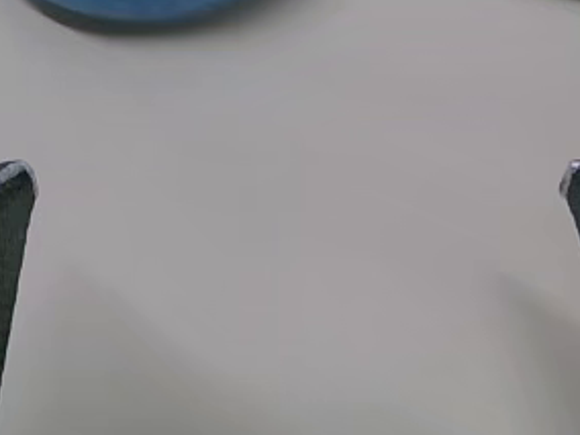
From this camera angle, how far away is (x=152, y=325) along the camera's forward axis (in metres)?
0.119

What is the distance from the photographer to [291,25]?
0.570 ft

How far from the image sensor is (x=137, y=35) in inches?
6.57

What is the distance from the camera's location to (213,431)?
0.115m

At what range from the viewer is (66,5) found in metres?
0.166
